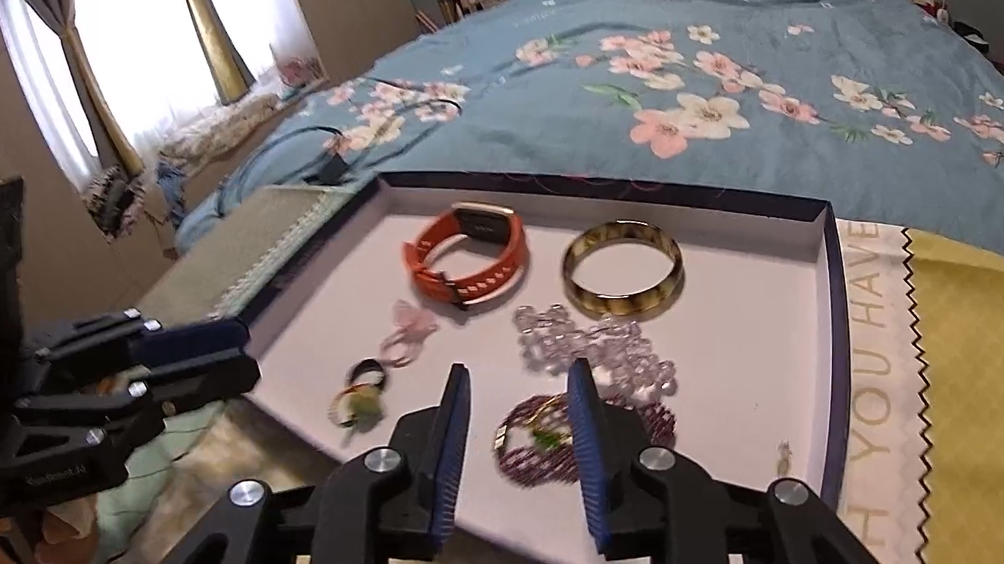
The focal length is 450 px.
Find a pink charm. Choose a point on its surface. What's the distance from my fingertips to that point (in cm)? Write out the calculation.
Where the fingertips would meet: pixel (520, 390), depth: about 12.9 cm
Pink charm: pixel (401, 346), depth: about 22.6 cm
Forward = object depth - fingertip depth = 22.6 - 12.9 = 9.7 cm
Right of the fingertips: about -6.0 cm
Down from the fingertips: about 0.5 cm
Distance = sqrt(forward^2 + right^2 + down^2) = sqrt(9.7^2 + (-6.0)^2 + 0.5^2) = 11.4 cm
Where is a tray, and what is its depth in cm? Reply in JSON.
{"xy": [755, 329], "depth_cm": 18.1}
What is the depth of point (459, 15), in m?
2.179
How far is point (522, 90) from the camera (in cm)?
57.7
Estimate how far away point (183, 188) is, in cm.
164.6
